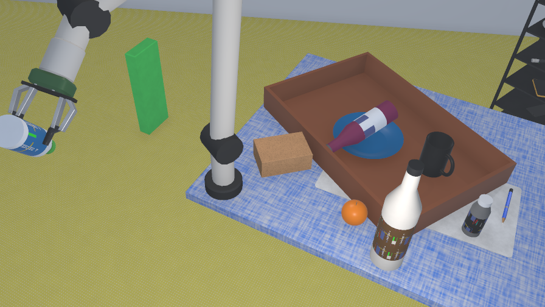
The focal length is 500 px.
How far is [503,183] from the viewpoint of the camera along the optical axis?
1.322 meters

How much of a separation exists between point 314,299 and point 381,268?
936 mm

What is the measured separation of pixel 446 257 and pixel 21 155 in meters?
2.189

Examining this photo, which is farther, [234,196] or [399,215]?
[234,196]

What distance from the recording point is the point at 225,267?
2.091m

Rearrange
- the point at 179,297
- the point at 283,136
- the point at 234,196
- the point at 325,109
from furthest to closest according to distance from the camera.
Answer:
1. the point at 179,297
2. the point at 325,109
3. the point at 283,136
4. the point at 234,196

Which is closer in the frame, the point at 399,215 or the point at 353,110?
the point at 399,215

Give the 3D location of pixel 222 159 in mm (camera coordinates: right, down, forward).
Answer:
(-117, 15, 1157)

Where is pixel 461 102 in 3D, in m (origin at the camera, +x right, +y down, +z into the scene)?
(0.604, -0.164, 1.583)

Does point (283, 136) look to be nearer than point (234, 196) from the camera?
No

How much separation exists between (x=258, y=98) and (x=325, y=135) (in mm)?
1531

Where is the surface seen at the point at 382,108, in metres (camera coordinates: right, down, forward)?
(0.304, -0.125, 1.368)

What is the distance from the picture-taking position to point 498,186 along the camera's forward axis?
51.58 inches

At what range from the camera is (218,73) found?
1.024 m

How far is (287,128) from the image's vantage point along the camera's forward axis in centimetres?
144.4

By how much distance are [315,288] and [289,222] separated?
36.08 inches

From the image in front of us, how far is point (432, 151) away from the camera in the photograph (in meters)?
1.278

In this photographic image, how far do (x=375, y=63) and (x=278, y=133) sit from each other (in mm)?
428

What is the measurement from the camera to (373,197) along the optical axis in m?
1.179

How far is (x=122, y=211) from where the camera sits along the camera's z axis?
228.8 centimetres

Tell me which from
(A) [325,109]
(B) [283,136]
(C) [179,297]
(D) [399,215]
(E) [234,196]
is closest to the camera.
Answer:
(D) [399,215]

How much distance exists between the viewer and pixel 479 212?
44.88 inches

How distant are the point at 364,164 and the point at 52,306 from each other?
1376 mm
